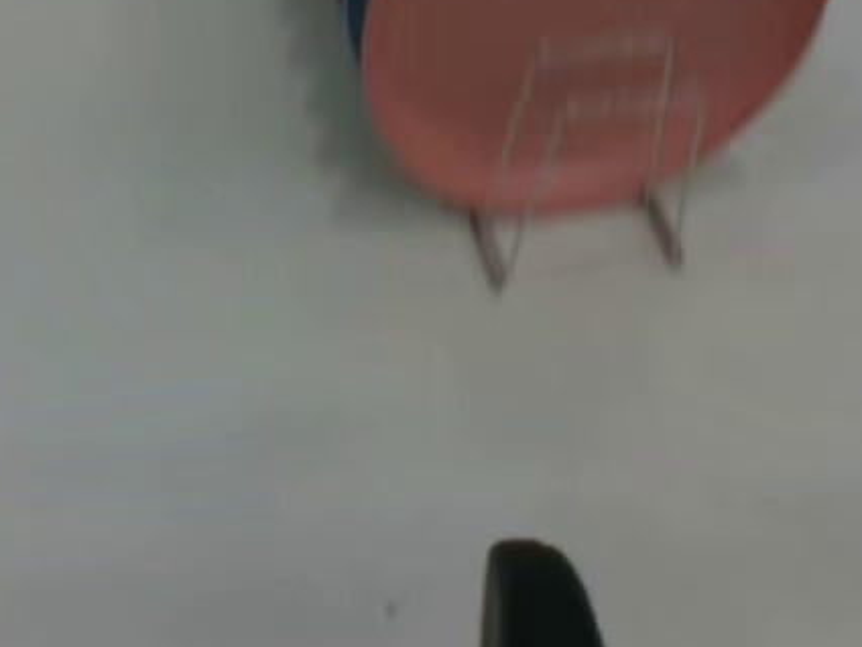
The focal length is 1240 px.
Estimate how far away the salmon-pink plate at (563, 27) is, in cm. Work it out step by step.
Real size: about 18.9 cm
Edges: (366, 27), (816, 27)
Size in pixels = 816 - 366 = 450 px
Distance from the camera = focal length * real size / size in pixels = 1240 * 18.9 / 450 = 52.1 cm
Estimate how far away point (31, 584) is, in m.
0.495
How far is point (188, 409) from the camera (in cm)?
54.0
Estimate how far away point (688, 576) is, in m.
0.492
